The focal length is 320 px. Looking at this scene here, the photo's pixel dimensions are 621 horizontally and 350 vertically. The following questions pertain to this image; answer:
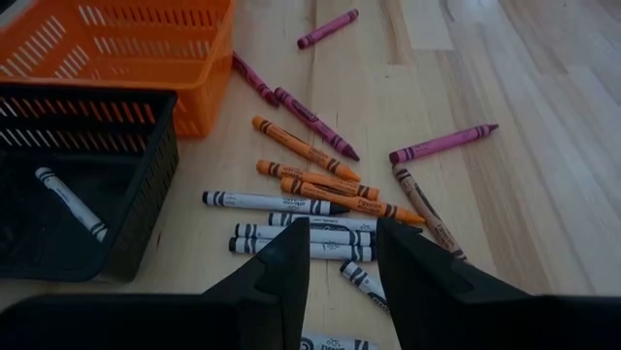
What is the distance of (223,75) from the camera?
0.25 m

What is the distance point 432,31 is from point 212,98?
0.766 ft

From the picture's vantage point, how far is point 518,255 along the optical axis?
0.18 meters

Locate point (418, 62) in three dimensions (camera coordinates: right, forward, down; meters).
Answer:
(0.096, 0.290, -0.104)

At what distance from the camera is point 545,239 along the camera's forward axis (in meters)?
0.19

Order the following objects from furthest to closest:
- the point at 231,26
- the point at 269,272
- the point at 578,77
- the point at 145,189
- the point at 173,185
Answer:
the point at 578,77 > the point at 231,26 > the point at 173,185 > the point at 145,189 > the point at 269,272

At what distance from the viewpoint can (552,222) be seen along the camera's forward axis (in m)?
0.20

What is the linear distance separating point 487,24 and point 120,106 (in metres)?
0.35

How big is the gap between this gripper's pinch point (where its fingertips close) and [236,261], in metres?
0.10

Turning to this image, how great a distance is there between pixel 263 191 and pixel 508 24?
1.034 ft

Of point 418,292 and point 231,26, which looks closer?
point 418,292

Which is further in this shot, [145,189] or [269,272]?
[145,189]

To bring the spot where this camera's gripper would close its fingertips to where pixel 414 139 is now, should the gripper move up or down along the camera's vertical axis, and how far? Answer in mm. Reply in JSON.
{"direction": "up", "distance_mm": 46}

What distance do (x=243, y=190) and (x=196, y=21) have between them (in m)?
0.15

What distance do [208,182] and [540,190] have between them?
0.735 feet

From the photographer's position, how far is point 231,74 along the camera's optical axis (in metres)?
0.28

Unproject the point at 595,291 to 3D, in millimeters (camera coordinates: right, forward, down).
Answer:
(155, 173, 63)

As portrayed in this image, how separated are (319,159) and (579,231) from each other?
16.8 centimetres

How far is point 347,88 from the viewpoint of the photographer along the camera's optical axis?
0.27 m

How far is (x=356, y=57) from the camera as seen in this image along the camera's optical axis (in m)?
0.29

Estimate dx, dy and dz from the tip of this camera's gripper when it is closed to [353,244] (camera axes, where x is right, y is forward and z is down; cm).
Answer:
(1.2, 7.2, 2.1)

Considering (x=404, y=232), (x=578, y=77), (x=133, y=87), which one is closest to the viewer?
(x=404, y=232)

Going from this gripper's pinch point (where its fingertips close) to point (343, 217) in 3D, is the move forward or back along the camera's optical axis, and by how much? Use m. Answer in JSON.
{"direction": "forward", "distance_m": 0.088}

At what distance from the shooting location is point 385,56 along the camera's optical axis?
29.4cm

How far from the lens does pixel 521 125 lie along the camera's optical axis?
0.802 ft

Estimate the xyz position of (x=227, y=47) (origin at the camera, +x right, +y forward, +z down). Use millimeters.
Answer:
(-67, 242, -99)

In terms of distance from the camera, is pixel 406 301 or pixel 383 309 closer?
pixel 406 301
